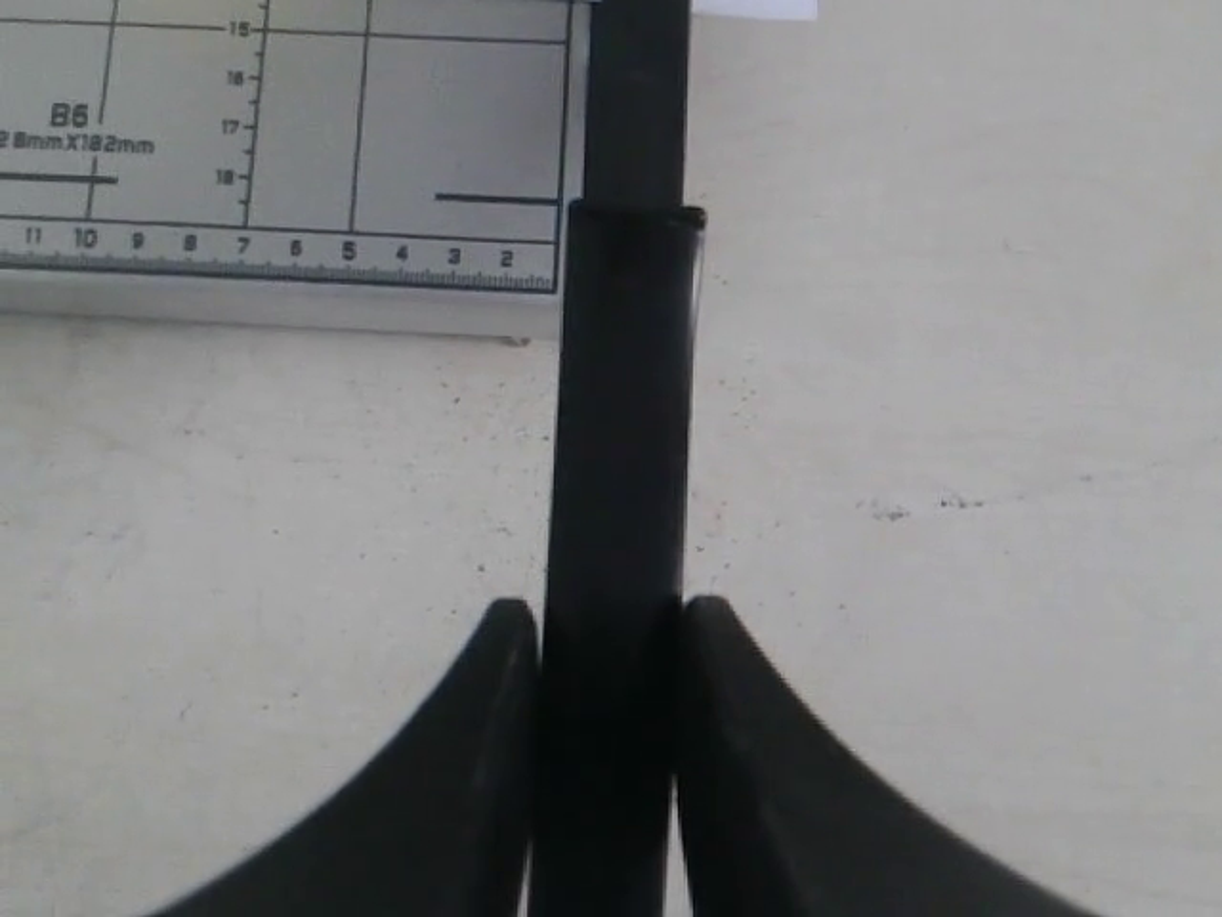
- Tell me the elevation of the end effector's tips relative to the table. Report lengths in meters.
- 0.085 metres
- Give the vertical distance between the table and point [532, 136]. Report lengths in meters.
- 0.040 metres
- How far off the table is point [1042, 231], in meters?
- 0.000 metres
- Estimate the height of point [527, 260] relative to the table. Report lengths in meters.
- 0.038 metres
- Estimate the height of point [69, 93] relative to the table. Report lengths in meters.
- 0.039 metres
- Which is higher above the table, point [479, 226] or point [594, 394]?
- point [594, 394]
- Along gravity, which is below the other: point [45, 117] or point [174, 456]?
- point [174, 456]
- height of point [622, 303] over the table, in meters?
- 0.107 metres
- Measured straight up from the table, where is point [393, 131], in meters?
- 0.039 metres
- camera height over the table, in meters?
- 0.208 metres
